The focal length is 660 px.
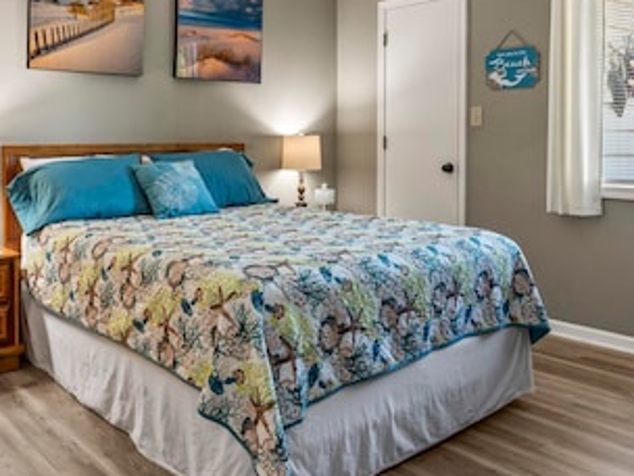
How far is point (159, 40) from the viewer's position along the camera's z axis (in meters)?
4.22

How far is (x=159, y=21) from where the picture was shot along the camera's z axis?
4.20m

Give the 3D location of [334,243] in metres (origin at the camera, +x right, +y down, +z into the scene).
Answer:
(0.07, 0.02, 2.76)

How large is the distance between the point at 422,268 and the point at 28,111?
2477 mm

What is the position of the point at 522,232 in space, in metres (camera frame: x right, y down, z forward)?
(1.28, -0.05, 4.30)

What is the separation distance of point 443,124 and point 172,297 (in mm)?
2904

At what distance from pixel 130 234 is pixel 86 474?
1.01m

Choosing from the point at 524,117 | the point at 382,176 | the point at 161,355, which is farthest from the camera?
the point at 382,176

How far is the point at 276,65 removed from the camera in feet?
16.1

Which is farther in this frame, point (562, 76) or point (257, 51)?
point (257, 51)

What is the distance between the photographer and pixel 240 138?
187 inches

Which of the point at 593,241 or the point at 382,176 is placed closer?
the point at 593,241

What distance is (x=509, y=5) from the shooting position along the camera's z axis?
13.7 ft

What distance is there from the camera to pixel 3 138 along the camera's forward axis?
3.57m

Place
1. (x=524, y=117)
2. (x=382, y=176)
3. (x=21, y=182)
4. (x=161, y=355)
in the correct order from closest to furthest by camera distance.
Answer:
(x=161, y=355), (x=21, y=182), (x=524, y=117), (x=382, y=176)

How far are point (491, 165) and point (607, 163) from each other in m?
0.72

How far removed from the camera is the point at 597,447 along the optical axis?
2.71 metres

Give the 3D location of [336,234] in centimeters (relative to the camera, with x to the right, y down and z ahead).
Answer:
(8, -2, 299)

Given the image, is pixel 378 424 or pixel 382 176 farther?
pixel 382 176

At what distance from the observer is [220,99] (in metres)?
4.60

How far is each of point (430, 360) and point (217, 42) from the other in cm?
286

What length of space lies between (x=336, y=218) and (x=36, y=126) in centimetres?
182

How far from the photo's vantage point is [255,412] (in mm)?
1981
